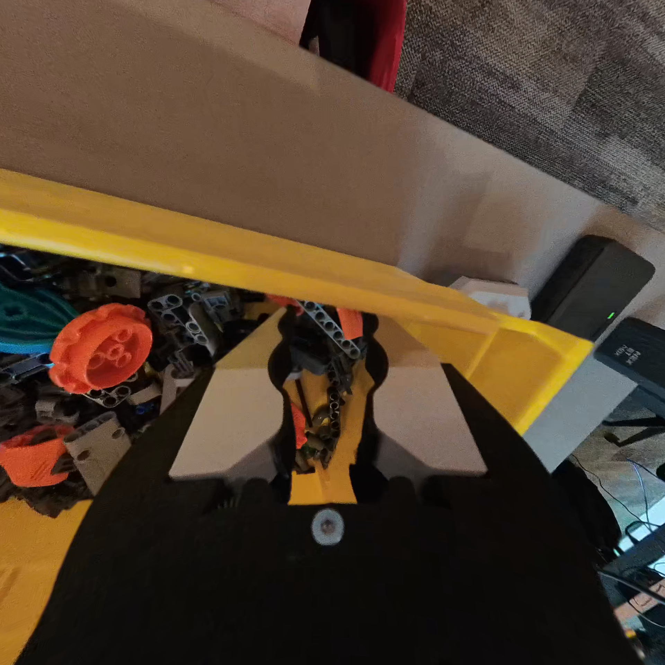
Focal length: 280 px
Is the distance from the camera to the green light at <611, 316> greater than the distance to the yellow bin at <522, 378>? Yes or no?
Yes
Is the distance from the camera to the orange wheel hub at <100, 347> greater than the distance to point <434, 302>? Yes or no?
Yes
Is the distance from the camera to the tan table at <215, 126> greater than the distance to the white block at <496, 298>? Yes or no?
No
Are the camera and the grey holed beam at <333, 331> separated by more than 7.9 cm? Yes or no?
Yes
